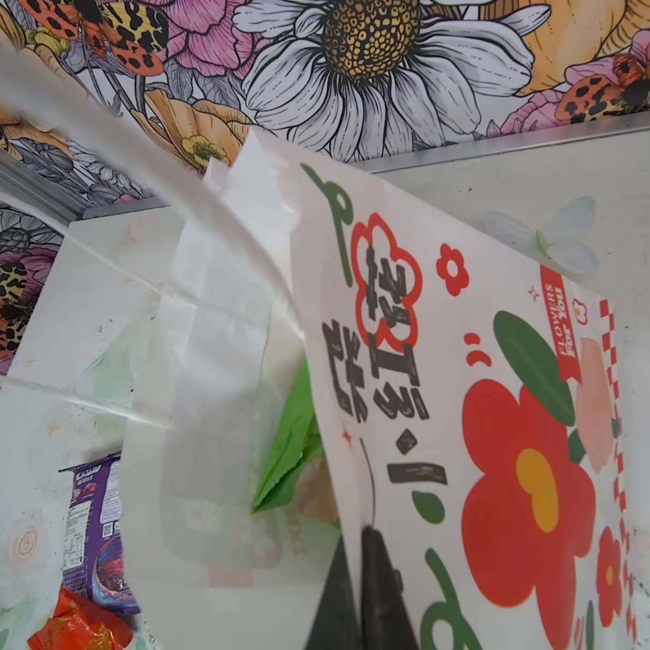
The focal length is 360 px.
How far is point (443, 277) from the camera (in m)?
0.15
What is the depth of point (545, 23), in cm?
33.1
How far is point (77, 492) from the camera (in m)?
0.42
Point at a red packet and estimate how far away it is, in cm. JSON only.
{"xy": [83, 626], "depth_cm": 34.6}
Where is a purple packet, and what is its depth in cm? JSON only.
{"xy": [93, 556], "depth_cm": 37.4}
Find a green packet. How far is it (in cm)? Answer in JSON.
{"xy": [285, 475], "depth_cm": 19.5}
